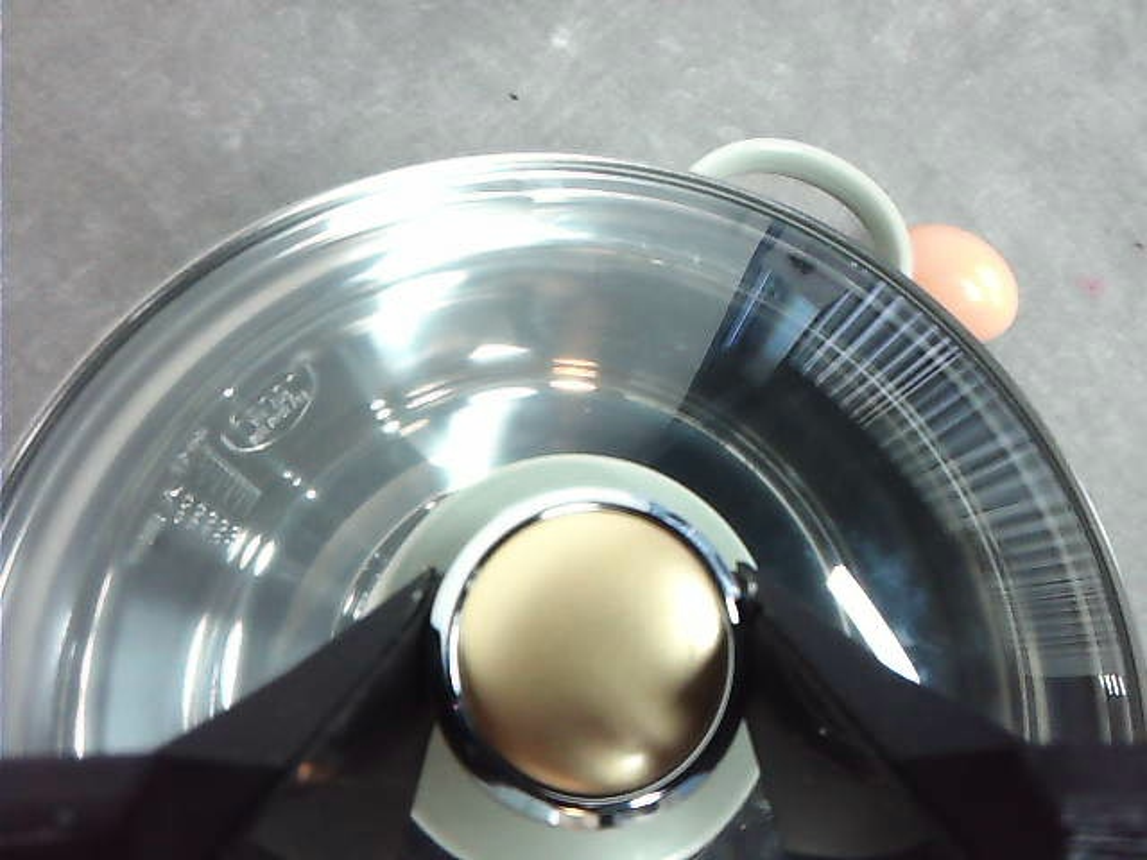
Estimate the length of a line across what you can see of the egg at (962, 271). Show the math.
Real size ≈ 5.6 cm
Edges: (913, 226), (1015, 319)
Size in the image = √((1015 - 913)² + (319 - 226)²) = 138 px
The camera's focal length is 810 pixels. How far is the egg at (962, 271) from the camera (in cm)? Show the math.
Depth = focal length · real size / size in the image = 810 · 5.6 / 138 = 32.9 cm
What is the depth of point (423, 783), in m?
0.122
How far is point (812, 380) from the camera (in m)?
0.206
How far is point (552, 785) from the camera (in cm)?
10.6
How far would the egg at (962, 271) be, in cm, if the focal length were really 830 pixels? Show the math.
Depth = focal length · real size / size in the image = 830 · 5.6 / 138 = 33.7 cm
